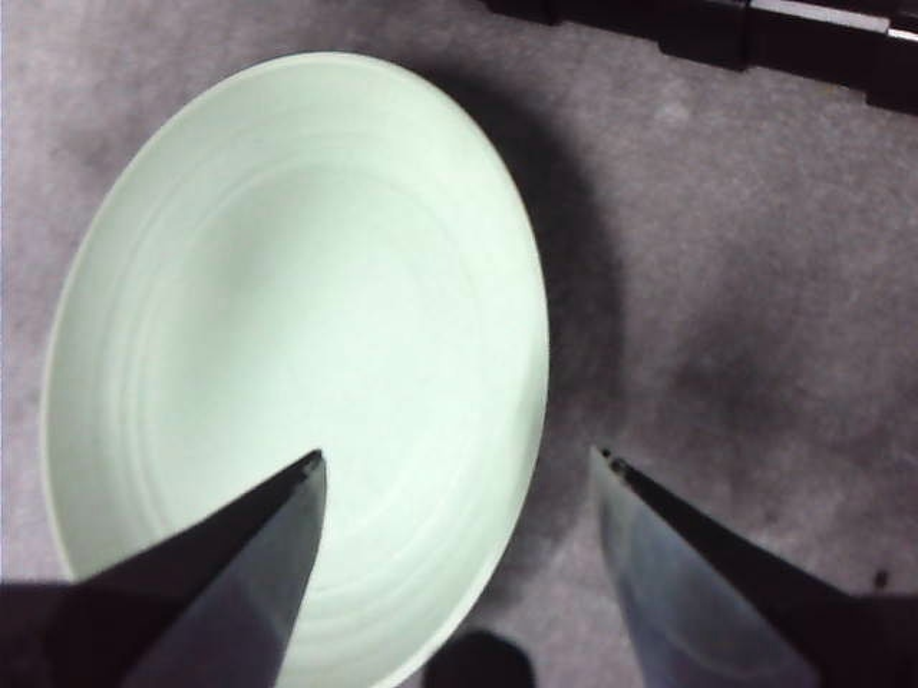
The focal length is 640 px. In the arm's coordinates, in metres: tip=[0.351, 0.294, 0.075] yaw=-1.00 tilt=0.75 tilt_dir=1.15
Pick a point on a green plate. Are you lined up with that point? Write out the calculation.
Green plate: pixel (289, 346)
Spot straight below the gripper: (571, 498)
Offset right in the image: about -0.097 m
Offset up in the image: about 0.050 m
Image right, in the arm's axes = (cos(yaw), sin(yaw)) = (cos(-1.00), sin(-1.00)) = (0.540, -0.841)
Image up, in the arm's axes = (-sin(yaw), cos(yaw)) = (0.841, 0.540)
Move = offset right * image right + offset up * image up = -0.097 * (0.540, -0.841) + 0.050 * (0.841, 0.540) = (-0.010, 0.109) m
Goal = tip + move = (0.351, 0.294) + (-0.010, 0.109) = (0.341, 0.403) m
Distance to move = sqrt((-0.010)^2 + 0.109^2) = 0.109 m
Lined up (within 0.02 m)? 0.109 >= 0.02, so no
